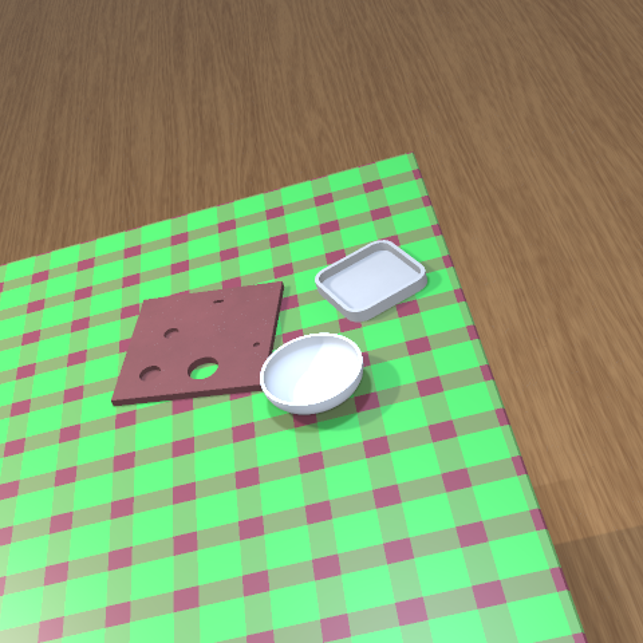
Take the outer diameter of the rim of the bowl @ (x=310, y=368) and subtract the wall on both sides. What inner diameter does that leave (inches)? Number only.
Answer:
3.6
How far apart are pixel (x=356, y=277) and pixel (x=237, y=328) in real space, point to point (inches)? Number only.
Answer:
5.5
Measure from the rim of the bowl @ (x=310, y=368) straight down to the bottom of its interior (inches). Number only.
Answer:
1.0
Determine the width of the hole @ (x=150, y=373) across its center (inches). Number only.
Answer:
0.9
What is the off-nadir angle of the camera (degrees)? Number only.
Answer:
52
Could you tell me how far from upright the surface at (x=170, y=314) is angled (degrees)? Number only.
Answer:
90
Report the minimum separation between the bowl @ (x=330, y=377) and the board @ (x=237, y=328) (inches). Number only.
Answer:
0.4
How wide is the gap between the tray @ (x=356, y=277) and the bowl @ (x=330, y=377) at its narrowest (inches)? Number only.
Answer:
2.0
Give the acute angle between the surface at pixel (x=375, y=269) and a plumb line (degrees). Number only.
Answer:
90
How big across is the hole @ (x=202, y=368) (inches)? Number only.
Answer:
1.3
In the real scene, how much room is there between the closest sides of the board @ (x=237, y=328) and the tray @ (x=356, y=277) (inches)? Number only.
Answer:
1.5
